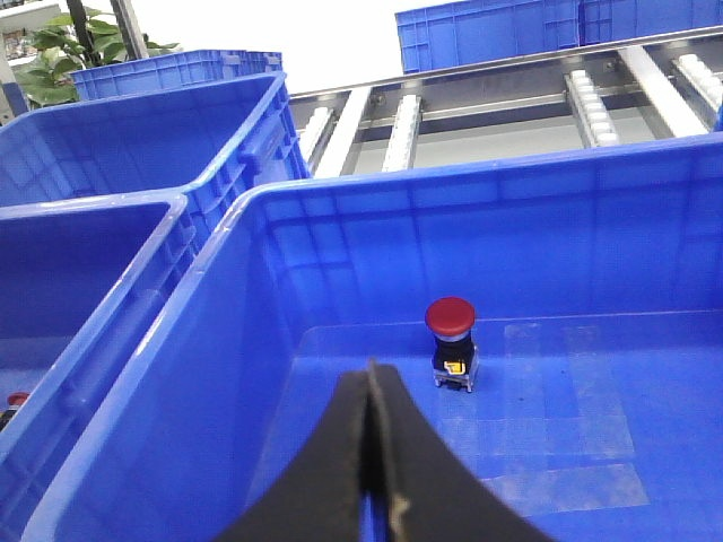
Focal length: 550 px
> width of the red button at column 450, row 315?
Around 1.5 in.
> Out of the blue crate at column 583, row 253 and the blue box at column 92, row 265, which one is the farther away?
The blue box.
> Guess how far the red button at column 450, row 315 is from the lens.
Around 16.9 in.
